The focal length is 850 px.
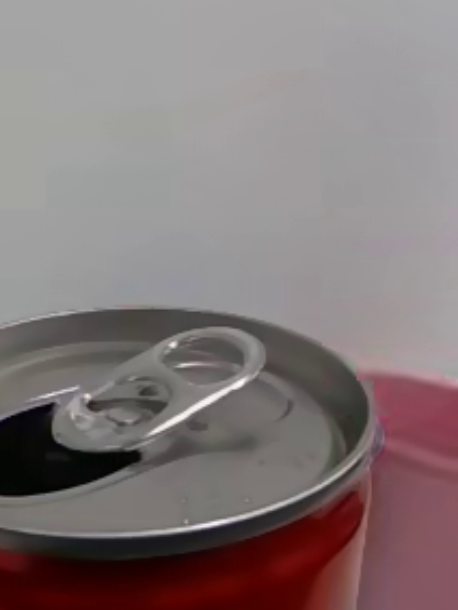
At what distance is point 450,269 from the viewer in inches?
23.63

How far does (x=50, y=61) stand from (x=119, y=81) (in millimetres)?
39

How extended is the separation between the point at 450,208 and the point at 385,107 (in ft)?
0.298

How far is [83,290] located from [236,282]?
0.098 m

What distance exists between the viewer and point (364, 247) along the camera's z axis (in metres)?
0.558

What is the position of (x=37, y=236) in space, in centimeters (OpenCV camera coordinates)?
(-10.2, -3.6, 44.6)

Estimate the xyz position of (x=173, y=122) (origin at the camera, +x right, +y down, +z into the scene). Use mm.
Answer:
(-31, -99, 469)

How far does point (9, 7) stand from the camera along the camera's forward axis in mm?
410

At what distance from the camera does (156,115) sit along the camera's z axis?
0.463 meters

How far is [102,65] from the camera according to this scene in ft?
1.447

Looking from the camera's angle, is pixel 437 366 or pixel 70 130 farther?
pixel 437 366

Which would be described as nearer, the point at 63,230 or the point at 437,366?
the point at 63,230

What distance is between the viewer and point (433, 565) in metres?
0.460

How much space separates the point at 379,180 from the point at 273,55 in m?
0.111

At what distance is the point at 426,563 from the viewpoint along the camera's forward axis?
0.460m

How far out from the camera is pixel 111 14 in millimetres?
437

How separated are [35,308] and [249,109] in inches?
6.50

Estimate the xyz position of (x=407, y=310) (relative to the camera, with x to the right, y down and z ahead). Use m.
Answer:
(0.119, 0.004, 0.591)

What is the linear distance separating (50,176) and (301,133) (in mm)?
156

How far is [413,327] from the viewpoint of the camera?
0.597 m
